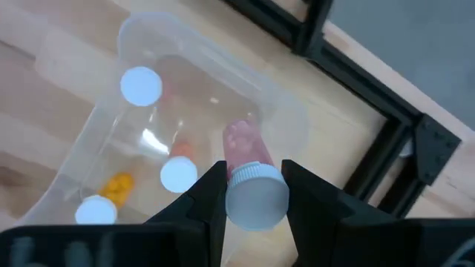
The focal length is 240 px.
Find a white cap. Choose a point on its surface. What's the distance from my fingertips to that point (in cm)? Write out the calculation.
Where the fingertips would meet: pixel (258, 172), depth ~ 10.9 cm
White cap: pixel (257, 188), depth ~ 8.8 cm
Ahead = object depth - fingertip depth = 8.8 - 10.9 = -2.1 cm
Right of the fingertips ~ -0.2 cm
Down from the fingertips ~ 0.2 cm
Total distance = sqrt(ahead**2 + right**2 + down**2) = sqrt((-2.1)**2 + (-0.2)**2 + 0.2**2) = 2.1 cm
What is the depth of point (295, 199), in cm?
8.6
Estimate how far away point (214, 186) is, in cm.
7.9
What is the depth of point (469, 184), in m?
0.291
